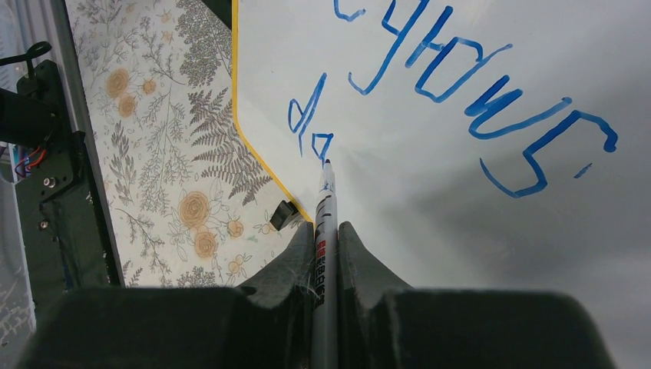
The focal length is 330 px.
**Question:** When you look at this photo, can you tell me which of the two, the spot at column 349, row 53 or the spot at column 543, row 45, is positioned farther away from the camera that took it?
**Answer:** the spot at column 349, row 53

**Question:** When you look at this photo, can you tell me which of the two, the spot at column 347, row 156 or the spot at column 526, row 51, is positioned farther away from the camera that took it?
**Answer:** the spot at column 347, row 156

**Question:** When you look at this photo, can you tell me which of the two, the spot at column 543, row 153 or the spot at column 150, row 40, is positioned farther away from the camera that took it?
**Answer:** the spot at column 150, row 40

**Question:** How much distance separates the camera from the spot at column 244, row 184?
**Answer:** 0.35 m

